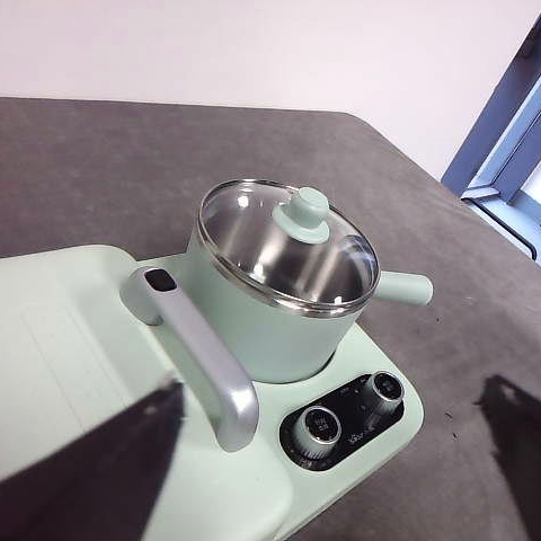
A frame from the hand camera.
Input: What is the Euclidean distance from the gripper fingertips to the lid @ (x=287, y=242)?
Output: 28.9 cm.
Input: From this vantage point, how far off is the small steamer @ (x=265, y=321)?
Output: 36.8 cm.
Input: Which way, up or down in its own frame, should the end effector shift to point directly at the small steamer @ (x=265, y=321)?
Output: Down.
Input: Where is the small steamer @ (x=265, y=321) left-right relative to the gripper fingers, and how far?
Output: Left 5.2 cm.
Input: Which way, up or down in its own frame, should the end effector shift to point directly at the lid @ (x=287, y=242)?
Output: Down.
